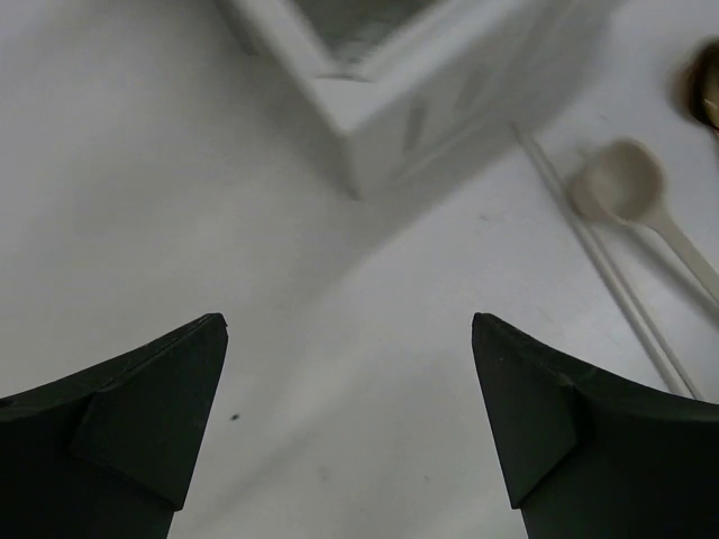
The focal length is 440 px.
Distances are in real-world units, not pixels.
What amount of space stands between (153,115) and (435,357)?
0.753 ft

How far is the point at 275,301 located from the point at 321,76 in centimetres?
15.9

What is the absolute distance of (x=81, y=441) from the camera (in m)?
0.074

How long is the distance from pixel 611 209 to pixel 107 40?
0.322m

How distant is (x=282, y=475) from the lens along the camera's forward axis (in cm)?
27.2

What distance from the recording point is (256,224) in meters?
0.269

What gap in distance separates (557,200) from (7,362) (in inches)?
14.10

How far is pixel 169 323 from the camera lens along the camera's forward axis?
27.2 cm

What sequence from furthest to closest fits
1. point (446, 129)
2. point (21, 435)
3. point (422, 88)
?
point (446, 129)
point (422, 88)
point (21, 435)

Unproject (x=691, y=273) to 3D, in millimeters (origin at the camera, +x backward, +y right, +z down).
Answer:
(-260, 197, -1)

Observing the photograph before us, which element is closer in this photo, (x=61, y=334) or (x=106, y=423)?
(x=106, y=423)

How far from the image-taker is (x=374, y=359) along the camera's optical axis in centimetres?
26.9

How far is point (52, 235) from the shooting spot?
274 mm

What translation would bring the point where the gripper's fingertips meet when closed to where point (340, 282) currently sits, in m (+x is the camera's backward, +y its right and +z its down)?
(-0.119, -0.007, -0.012)

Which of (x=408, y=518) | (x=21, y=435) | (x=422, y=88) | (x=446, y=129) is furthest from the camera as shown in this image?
(x=408, y=518)

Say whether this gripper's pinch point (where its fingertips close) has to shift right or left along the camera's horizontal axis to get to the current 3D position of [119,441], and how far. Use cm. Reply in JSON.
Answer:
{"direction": "left", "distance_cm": 4.2}

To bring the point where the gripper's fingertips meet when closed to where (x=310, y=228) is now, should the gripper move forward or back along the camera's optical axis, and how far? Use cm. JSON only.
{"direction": "forward", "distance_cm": 11.9}

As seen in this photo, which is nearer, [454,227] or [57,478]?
[57,478]

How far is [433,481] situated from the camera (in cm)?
26.9

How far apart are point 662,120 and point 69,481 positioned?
32.1cm

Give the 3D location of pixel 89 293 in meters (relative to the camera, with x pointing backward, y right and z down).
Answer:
(-0.274, -0.172, 0.011)

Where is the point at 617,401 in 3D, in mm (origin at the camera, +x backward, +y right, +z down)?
(-73, 43, 21)

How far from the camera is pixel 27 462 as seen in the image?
62 millimetres

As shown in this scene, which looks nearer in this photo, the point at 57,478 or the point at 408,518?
the point at 57,478

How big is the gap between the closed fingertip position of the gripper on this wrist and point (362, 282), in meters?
0.119

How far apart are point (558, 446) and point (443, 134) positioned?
8.01 inches

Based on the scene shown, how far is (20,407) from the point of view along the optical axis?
0.074 meters
